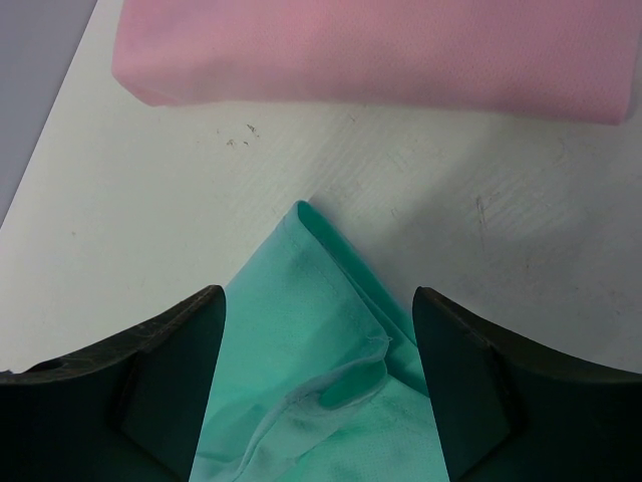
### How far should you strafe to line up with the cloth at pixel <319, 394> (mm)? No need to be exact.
3 mm to the right to line up with the cloth at pixel <319, 394>.

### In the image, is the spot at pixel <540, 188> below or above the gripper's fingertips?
In the image, the spot at pixel <540, 188> is above the gripper's fingertips.

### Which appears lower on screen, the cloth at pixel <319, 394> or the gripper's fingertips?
In the shot, the cloth at pixel <319, 394> appears lower than the gripper's fingertips.

